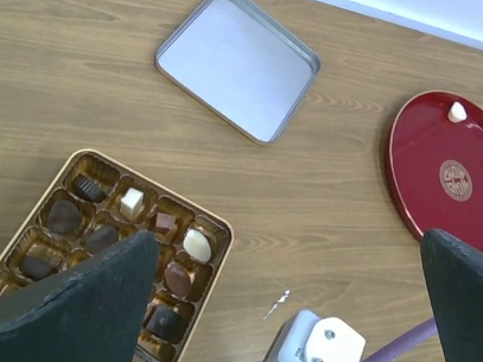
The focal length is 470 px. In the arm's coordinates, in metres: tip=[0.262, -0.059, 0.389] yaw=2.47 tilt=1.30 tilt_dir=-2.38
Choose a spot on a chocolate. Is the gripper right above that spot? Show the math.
Chocolate: at (197, 245)
Going straight down, the gripper lands at: (129, 331)
Offset right in the picture ≈ 0.057 m
Offset up in the picture ≈ 0.089 m
Picture right, in the arm's axes = (cos(yaw), sin(yaw)) = (cos(2.47), sin(2.47)) = (-0.783, 0.622)
Picture up, in the arm's axes = (-sin(yaw), cos(yaw)) = (-0.622, -0.783)
Move = offset right × picture right + offset up × picture up = 0.057 × (-0.783, 0.622) + 0.089 × (-0.622, -0.783) = (-0.100, -0.034) m
Goal = tip + move = (0.262, -0.059) + (-0.100, -0.034) = (0.162, -0.093) m
Length of the move = √((-0.100)² + (-0.034)²) = 0.106 m
Lined up (within 0.02 m)? 0.106 ≥ 0.02, so no
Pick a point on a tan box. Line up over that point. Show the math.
Tan box: at (154, 188)
Going straight down, the gripper lands at: (129, 331)
Offset right in the picture ≈ 0.003 m
Offset up in the picture ≈ 0.136 m
Picture right, in the arm's axes = (cos(yaw), sin(yaw)) = (cos(2.47), sin(2.47)) = (-0.783, 0.622)
Picture up, in the arm's axes = (-sin(yaw), cos(yaw)) = (-0.622, -0.783)
Move = offset right × picture right + offset up × picture up = 0.003 × (-0.783, 0.622) + 0.136 × (-0.622, -0.783) = (-0.087, -0.105) m
Goal = tip + move = (0.262, -0.059) + (-0.087, -0.105) = (0.175, -0.164) m
Length of the move = √((-0.087)² + (-0.105)²) = 0.136 m
Lined up already (within 0.02 m)? 0.136 ≥ 0.02, so no
